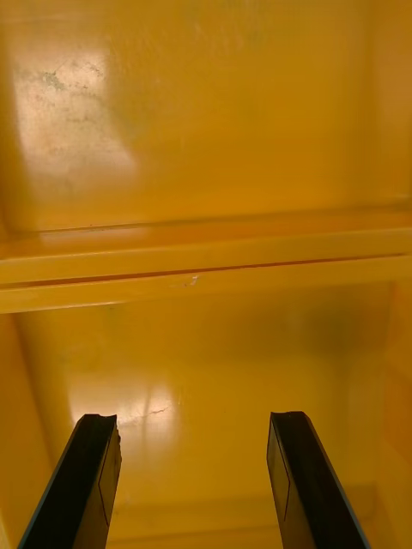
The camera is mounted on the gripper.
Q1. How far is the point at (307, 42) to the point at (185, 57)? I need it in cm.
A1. 8

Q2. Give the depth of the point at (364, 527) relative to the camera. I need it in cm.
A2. 33

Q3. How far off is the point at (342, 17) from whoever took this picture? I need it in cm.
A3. 22

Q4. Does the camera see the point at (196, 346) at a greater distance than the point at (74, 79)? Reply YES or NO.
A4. YES

